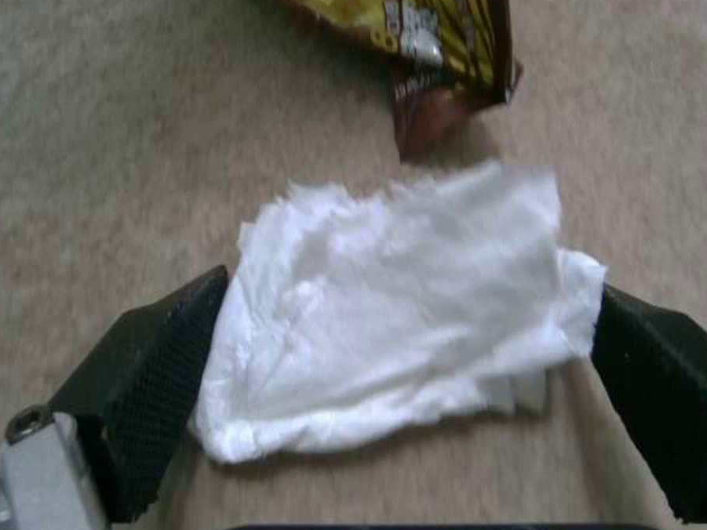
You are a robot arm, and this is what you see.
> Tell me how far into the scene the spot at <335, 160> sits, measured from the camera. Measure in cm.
15.7 centimetres, roughly.
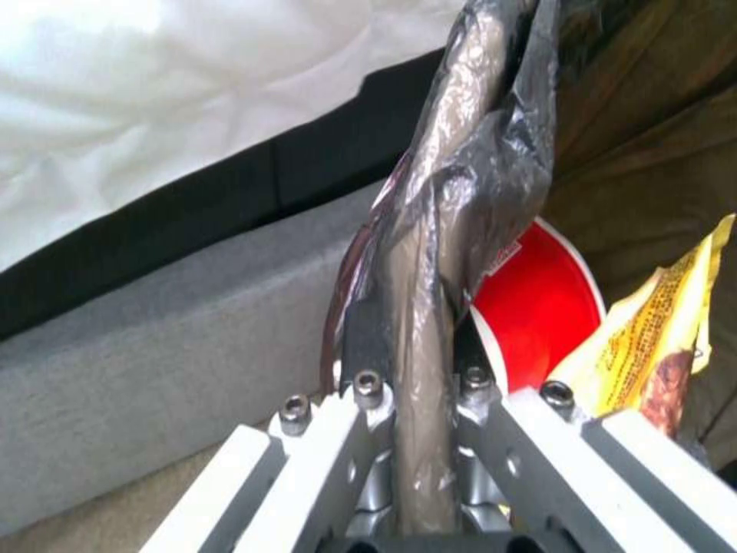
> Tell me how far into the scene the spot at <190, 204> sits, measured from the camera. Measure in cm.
28.1 centimetres, roughly.
